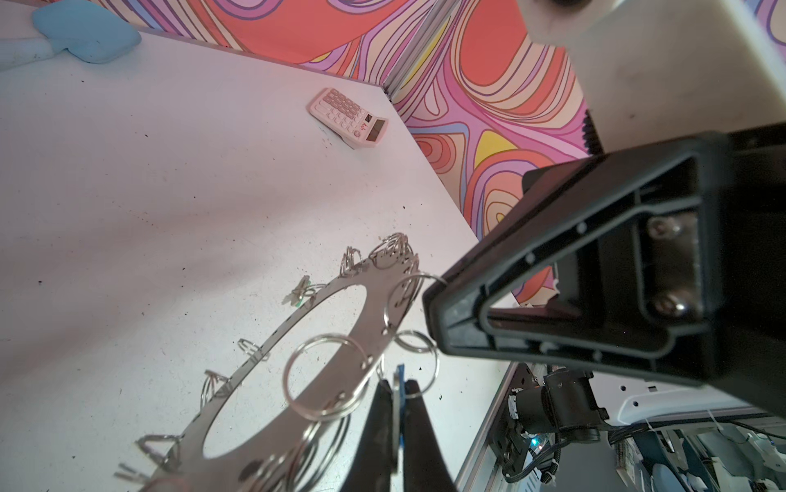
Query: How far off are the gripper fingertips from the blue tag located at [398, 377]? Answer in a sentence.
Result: Distance from the claw tips to the blue tag located at [398, 377] is estimated at 0.7 cm.
